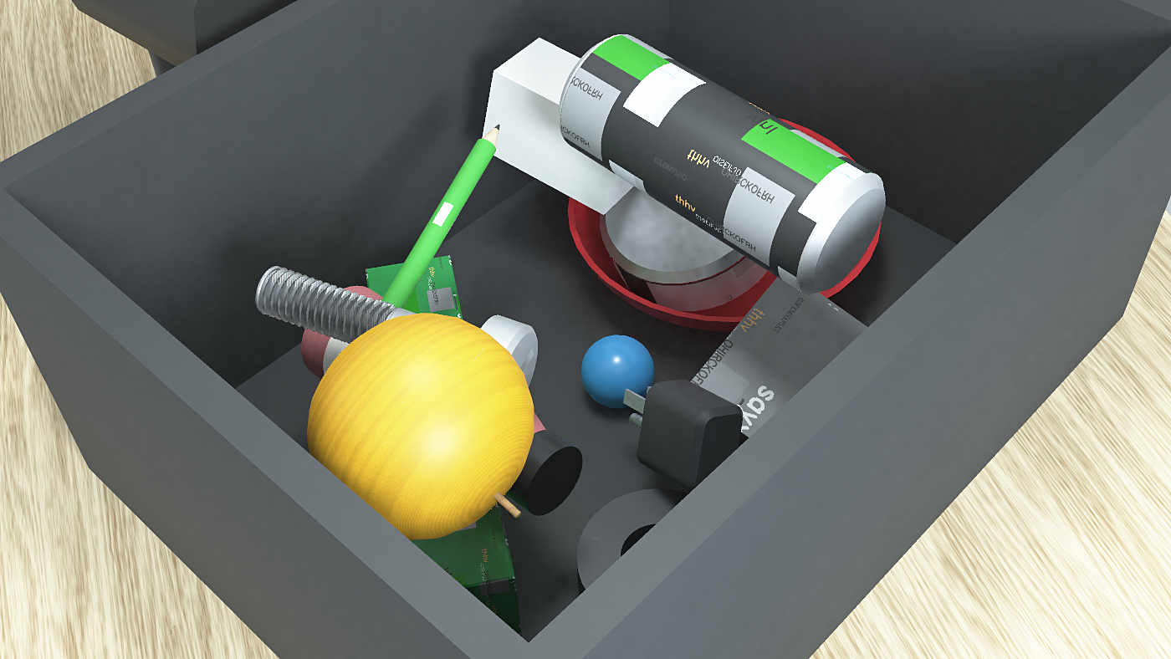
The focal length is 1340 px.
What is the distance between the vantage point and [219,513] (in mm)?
472

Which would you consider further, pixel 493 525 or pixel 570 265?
pixel 570 265

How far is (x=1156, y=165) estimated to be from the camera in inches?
21.71

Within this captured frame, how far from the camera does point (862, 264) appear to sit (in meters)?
0.630

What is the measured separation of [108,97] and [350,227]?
0.250 meters

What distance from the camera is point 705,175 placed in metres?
0.517

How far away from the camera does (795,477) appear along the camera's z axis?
410 millimetres

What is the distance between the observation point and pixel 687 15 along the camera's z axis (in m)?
0.741

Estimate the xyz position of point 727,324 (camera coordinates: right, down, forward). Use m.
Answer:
(0.065, -0.002, 0.612)

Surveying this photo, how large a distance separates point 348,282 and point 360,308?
0.535 feet

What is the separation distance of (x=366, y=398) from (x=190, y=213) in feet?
0.630

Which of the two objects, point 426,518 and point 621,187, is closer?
point 426,518

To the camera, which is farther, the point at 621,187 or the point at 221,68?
the point at 621,187

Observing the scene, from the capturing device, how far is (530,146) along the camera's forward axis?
2.046 feet

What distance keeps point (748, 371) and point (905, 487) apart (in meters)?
0.098

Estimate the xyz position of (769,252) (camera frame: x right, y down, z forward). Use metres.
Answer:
(0.070, -0.029, 0.509)

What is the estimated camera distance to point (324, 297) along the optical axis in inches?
20.00
